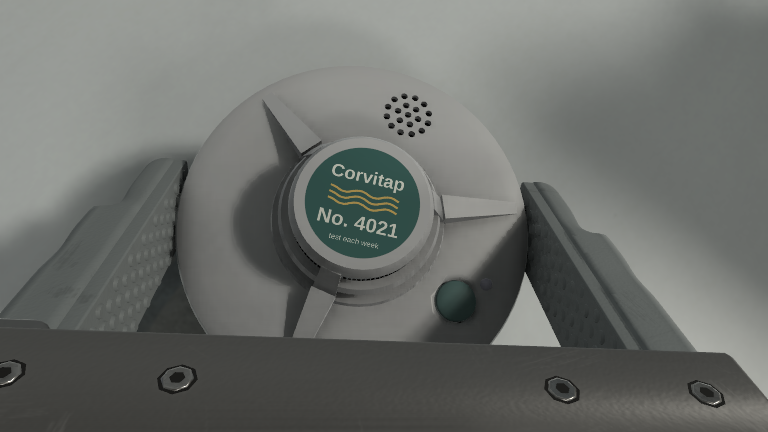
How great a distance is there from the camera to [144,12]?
23.3 cm

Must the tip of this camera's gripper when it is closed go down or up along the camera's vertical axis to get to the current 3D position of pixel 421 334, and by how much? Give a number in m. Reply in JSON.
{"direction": "down", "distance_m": 0.035}

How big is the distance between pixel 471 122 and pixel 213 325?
90mm

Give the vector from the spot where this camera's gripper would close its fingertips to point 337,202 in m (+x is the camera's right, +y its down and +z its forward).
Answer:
(-0.003, 0.002, -0.036)

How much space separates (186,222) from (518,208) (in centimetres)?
9.0

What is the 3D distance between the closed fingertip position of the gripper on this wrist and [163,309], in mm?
76

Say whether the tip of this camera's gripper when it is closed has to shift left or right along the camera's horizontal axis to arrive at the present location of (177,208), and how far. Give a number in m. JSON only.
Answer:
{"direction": "left", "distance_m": 0.048}

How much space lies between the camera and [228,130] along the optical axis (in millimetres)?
149

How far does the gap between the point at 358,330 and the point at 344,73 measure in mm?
74

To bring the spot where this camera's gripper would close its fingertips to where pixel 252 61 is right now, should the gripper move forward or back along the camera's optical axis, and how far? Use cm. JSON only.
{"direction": "forward", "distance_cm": 6.9}

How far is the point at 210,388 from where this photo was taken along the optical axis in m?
0.067

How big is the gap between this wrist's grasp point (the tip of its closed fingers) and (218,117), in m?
0.093

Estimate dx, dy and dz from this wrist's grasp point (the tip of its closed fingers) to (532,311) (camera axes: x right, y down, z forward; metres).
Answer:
(0.068, 0.043, 0.053)

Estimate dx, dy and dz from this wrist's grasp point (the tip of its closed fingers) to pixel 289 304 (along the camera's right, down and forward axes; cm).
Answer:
(-1.6, 2.7, -2.7)

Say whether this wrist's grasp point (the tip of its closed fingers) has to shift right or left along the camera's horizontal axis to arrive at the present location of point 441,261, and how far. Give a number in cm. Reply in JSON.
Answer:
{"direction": "right", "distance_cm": 2.4}

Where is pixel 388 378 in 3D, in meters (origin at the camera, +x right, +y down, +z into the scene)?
(0.001, 0.022, 0.072)

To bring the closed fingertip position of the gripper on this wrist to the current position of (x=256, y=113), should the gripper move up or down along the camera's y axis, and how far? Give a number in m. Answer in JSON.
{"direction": "up", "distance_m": 0.024}

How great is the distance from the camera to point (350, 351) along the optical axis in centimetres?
7.5

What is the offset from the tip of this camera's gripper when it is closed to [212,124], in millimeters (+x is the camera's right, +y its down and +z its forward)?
(-63, -33, 59)

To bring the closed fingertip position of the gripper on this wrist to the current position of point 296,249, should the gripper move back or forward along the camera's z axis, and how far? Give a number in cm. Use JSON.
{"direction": "back", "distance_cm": 3.2}
